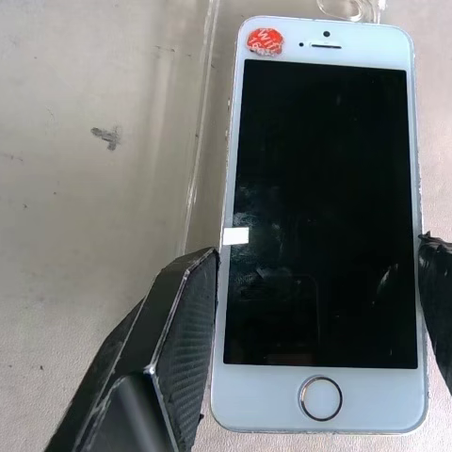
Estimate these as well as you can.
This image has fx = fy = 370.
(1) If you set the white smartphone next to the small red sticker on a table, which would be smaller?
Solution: the small red sticker
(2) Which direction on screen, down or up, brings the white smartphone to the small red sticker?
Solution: up
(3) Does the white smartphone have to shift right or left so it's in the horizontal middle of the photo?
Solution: left
